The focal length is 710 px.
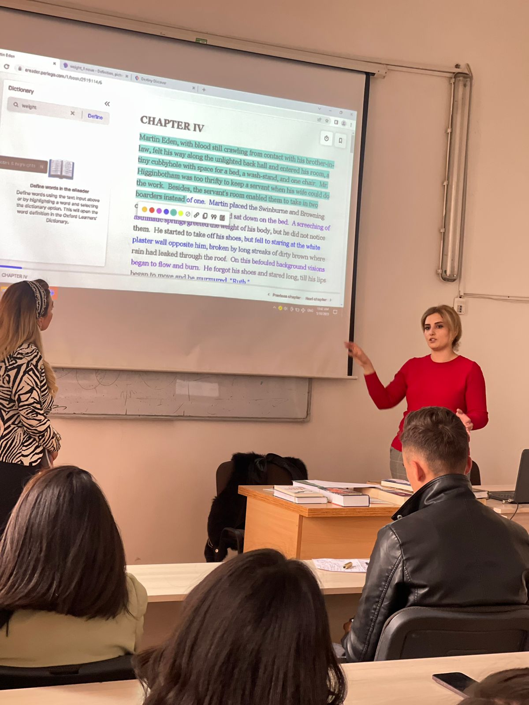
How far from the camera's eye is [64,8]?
12.2 feet

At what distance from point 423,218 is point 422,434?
2913 mm

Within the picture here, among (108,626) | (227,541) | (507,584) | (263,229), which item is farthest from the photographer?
(263,229)

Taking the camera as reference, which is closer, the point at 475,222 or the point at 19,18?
the point at 19,18

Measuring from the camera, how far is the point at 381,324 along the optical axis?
14.9 feet

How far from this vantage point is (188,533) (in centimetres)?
413

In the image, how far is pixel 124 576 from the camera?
1.38 m

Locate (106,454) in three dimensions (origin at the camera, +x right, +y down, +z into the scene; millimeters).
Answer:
(-872, 565, 3953)

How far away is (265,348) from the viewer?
13.8ft

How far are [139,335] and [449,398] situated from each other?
1700mm

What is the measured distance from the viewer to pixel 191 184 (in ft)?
13.2

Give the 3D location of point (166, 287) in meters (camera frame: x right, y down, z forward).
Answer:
(-0.55, -0.37, 3.99)

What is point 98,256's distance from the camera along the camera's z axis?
12.6ft

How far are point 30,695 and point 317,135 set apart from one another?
368cm

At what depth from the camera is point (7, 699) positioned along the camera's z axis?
114 cm

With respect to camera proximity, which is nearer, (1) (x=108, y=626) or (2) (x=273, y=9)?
(1) (x=108, y=626)

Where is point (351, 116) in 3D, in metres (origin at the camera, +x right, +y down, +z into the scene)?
(0.53, -1.44, 4.37)

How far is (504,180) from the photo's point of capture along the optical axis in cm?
481

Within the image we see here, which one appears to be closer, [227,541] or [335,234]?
[227,541]

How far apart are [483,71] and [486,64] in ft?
0.18

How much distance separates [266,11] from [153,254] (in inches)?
63.7

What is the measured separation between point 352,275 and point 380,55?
1.41 metres

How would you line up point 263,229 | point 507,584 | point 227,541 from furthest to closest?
1. point 263,229
2. point 227,541
3. point 507,584
